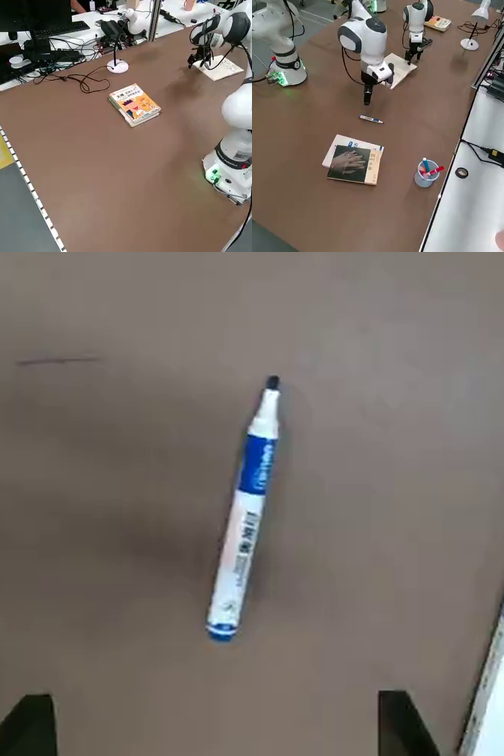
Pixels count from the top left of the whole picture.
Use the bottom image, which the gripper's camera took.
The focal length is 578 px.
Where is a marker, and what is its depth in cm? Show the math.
Pixel: (246, 509)
Opposite edges: (219, 640), (274, 376)
Apparent size = √((274 − 219)² + (640 − 376)²) = 270 px
Real size ≈ 13.6 cm
Depth = focal length × real size / apparent size = 578 × 13.6 / 270 = 29.1 cm
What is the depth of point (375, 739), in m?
0.317
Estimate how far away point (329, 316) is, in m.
0.278
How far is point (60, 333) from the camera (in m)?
0.281
